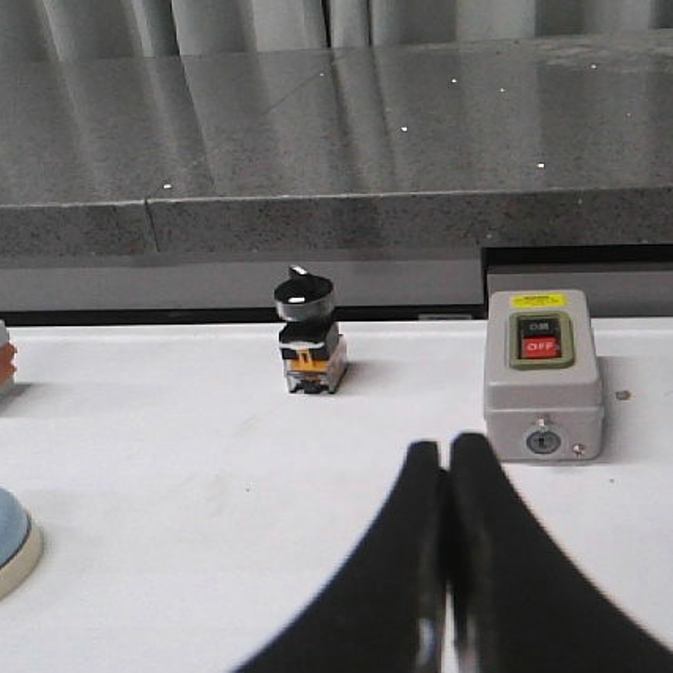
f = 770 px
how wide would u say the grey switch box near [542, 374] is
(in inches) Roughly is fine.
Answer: 2
